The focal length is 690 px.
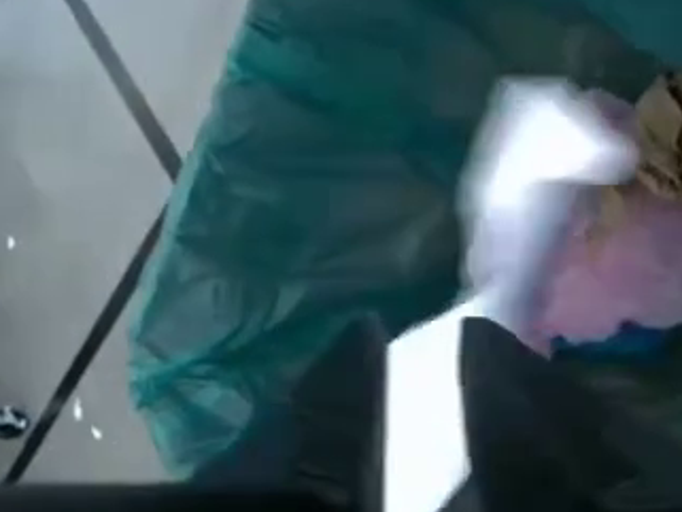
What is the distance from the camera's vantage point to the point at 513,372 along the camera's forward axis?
3.25 inches

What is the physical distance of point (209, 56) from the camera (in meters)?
1.74

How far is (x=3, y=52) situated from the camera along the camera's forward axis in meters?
2.50

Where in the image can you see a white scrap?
(527, 175)

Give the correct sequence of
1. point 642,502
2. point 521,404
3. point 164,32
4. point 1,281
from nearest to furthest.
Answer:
point 642,502
point 521,404
point 164,32
point 1,281

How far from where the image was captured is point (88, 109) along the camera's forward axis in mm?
2129

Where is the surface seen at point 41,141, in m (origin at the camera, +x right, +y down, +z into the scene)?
(-1.008, -0.389, 2.345)

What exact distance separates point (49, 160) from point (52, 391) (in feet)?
2.55

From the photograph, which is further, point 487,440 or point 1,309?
point 1,309

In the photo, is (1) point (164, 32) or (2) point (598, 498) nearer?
(2) point (598, 498)

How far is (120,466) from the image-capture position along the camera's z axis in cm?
212.5

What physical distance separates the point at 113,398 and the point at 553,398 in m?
2.22

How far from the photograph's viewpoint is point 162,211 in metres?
1.91

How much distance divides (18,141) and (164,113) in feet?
2.89

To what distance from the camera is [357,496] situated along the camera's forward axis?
0.06 metres

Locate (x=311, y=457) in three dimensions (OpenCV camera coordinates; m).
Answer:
(-0.003, 0.018, 0.063)

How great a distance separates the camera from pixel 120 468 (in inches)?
83.67

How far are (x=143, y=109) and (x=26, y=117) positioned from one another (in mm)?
705
